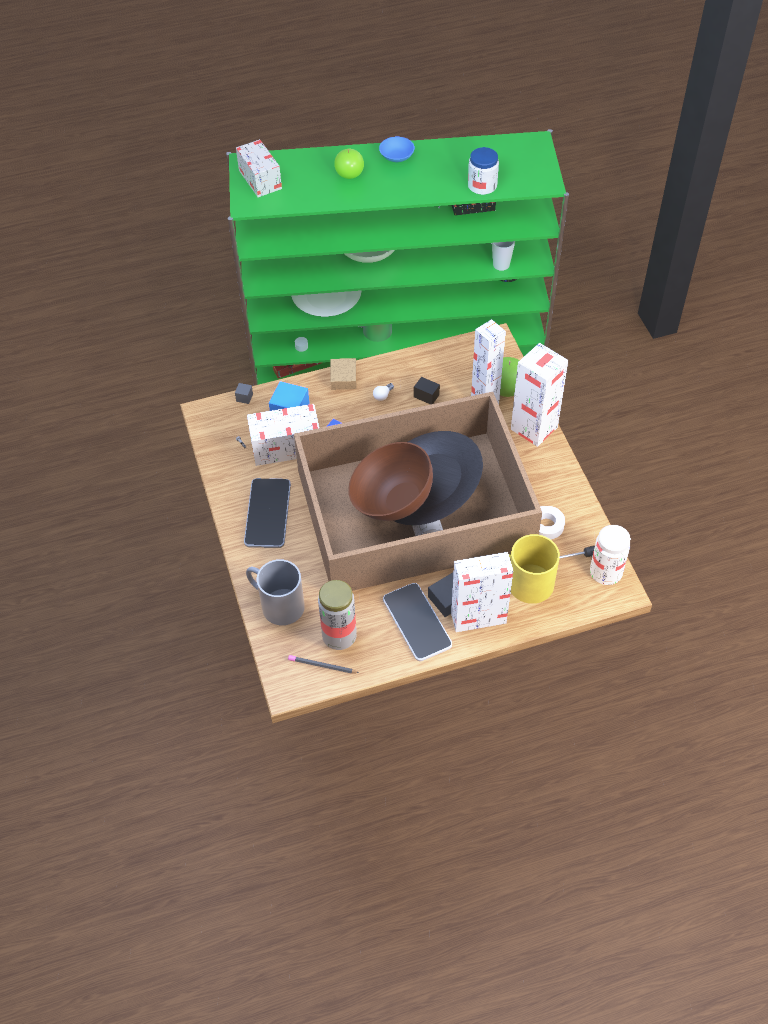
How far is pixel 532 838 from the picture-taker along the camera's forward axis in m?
2.914

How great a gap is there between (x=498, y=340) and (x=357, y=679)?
0.708m

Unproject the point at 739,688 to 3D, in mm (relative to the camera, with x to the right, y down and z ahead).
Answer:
(906, 450, 3131)

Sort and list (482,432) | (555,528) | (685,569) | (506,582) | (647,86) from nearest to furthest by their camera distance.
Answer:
(506,582), (555,528), (482,432), (685,569), (647,86)

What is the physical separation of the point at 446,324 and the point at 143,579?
1171 millimetres

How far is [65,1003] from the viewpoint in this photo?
8.909 feet

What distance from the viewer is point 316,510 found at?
7.383 feet

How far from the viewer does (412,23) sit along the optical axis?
15.761ft

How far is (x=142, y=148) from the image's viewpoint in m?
4.395

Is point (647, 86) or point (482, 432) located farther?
point (647, 86)

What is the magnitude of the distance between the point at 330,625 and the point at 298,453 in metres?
0.375

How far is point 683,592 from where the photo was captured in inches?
129.82

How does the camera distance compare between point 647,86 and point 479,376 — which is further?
point 647,86

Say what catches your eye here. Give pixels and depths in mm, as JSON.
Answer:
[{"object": "box", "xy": [481, 591], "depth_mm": 2134}, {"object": "block", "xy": [243, 393], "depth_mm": 2536}]

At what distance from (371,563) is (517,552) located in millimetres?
270

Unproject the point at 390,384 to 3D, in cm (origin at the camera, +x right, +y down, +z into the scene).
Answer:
(1.4, -26.5, 255.3)

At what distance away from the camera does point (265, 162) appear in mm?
3140

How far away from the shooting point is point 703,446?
11.748ft
